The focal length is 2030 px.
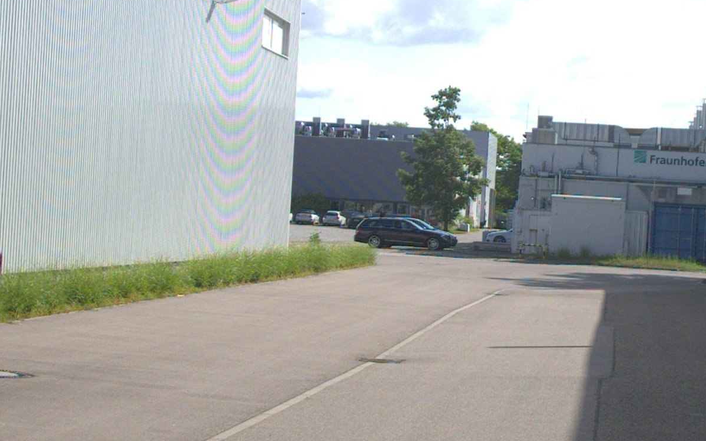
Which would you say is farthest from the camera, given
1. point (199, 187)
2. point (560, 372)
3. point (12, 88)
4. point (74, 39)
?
point (199, 187)

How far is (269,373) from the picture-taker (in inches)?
775

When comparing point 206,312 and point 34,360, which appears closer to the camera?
point 34,360

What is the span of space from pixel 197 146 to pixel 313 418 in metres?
28.3

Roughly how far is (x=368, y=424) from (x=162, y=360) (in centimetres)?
519

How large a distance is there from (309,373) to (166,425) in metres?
5.72

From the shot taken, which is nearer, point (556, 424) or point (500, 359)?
point (556, 424)

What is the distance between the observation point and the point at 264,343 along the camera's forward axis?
78.0 ft

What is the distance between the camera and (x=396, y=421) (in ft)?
51.3

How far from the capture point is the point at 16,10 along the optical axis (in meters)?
30.9

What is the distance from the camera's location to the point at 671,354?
953 inches

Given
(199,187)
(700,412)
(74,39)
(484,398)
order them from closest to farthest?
(700,412)
(484,398)
(74,39)
(199,187)

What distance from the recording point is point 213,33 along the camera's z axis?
44.7 meters

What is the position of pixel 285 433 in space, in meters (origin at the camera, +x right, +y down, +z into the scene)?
(-0.48, 1.51, 14.50)

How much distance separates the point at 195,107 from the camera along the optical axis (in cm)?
4338

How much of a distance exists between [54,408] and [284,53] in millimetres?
38833

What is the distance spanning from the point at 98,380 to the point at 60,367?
110cm

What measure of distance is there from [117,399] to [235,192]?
105 feet

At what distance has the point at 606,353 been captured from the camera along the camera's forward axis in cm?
2397

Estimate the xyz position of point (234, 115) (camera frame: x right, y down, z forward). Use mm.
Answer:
(-2755, -2430, 47498)

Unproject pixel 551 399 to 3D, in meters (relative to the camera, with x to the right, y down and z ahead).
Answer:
(1.72, 1.54, 17.56)

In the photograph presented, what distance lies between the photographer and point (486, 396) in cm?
1800
